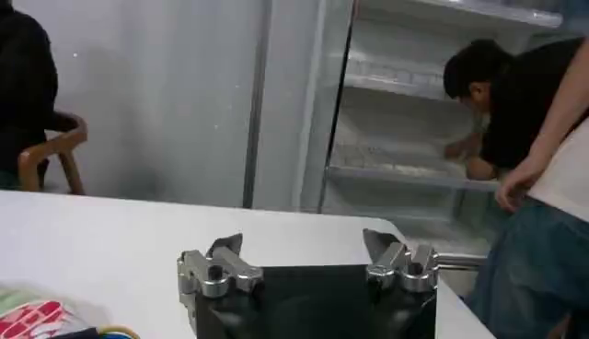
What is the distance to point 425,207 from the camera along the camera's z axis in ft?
5.509

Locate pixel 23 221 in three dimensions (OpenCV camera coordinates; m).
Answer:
(-0.429, 0.072, 0.470)

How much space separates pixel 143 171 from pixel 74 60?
0.677m

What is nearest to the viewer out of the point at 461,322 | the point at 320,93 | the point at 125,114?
the point at 461,322

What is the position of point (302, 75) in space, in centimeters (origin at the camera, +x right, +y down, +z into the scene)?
(2.3, -57.3, 174.4)

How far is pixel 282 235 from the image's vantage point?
54.6cm

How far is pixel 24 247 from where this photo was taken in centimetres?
41.4

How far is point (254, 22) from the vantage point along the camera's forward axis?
5.413 feet

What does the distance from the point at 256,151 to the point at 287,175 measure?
0.247 meters

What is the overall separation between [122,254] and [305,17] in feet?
5.217

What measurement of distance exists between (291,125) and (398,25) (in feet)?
2.514

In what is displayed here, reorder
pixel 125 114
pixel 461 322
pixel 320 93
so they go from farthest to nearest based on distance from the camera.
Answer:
pixel 125 114
pixel 320 93
pixel 461 322

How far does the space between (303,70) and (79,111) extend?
1.266 metres

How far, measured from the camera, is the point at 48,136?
1621 mm

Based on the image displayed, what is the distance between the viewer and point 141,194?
185.6cm

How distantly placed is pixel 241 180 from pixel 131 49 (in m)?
0.931

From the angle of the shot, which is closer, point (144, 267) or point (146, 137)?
point (144, 267)

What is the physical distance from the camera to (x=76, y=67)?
160.6 cm

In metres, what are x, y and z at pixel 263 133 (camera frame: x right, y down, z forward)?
(-0.206, -0.252, 1.822)

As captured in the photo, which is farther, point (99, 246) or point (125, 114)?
point (125, 114)

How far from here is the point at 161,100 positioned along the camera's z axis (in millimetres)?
1708

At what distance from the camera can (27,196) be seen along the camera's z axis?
21.51 inches

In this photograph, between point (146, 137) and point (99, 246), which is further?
point (146, 137)
